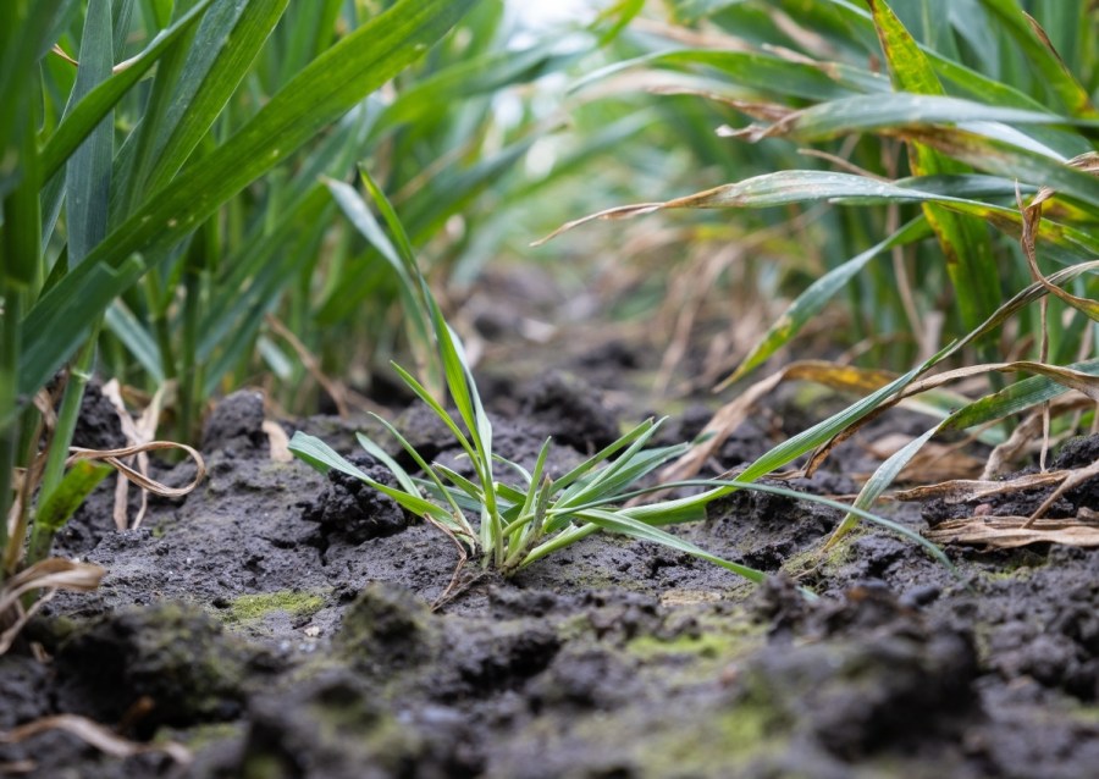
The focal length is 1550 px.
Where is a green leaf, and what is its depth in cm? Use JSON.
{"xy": [822, 297], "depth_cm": 63.6}
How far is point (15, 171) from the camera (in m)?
0.423
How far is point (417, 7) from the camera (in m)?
0.561
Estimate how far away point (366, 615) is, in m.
0.456
